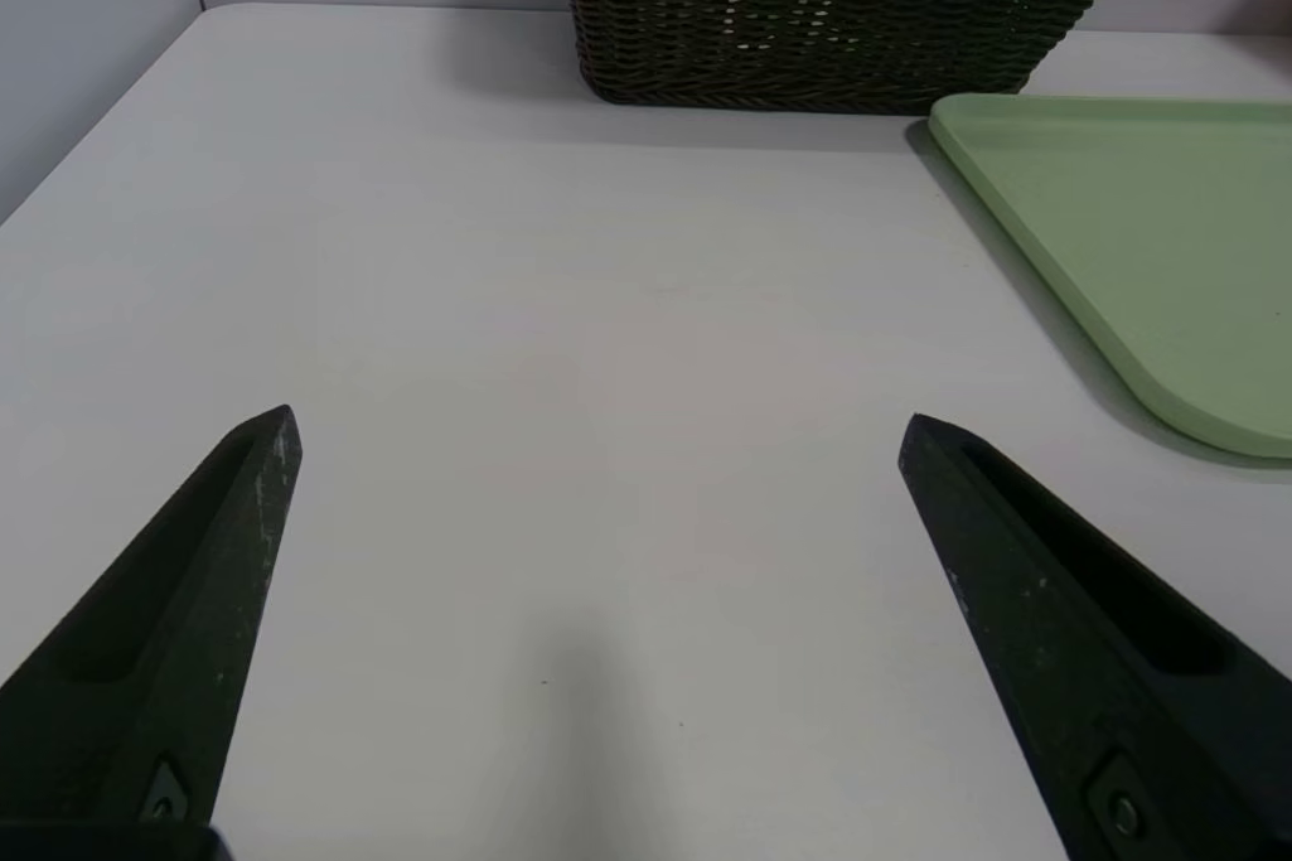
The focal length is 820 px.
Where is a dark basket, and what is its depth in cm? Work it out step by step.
Pixel: (773, 54)
Endpoints: (580, 57), (1043, 57)
Size in pixels = 1043 - 580 = 463 px
Actual size: about 23.6 cm
Distance = focal length * actual size / size in pixels = 820 * 23.6 / 463 = 41.8 cm
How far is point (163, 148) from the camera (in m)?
0.391
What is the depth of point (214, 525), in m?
0.091
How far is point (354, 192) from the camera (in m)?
0.361
